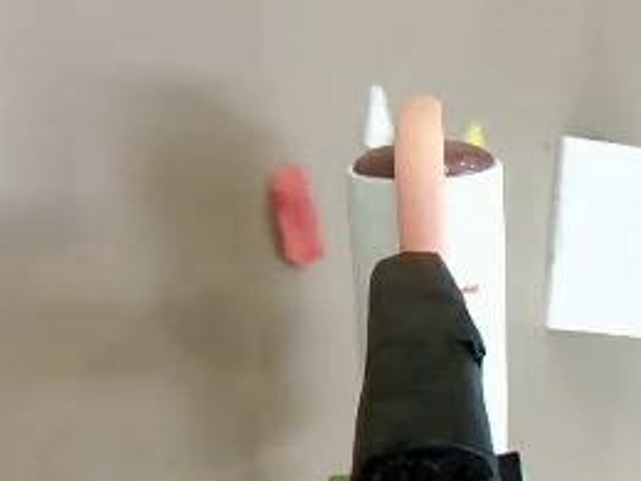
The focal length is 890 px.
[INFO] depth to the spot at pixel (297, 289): 321 mm.
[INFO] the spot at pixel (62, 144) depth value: 245 mm.
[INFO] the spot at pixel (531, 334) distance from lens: 455 mm.
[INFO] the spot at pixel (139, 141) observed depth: 265 mm.
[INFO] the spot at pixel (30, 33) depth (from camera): 234 mm.
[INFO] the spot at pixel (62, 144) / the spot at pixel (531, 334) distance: 287 mm.
